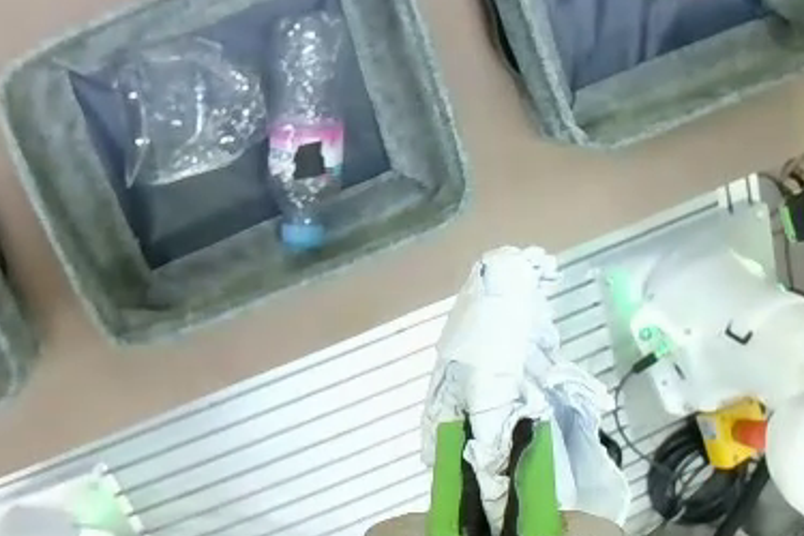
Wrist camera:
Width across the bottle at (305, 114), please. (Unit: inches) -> About 2.1 in.
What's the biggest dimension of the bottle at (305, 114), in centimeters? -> About 17.2 cm.
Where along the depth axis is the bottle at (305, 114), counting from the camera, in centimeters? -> About 52.3 cm.
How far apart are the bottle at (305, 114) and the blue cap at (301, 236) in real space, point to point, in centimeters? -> About 9.3 cm.
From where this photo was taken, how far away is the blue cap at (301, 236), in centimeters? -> About 56.6 cm.
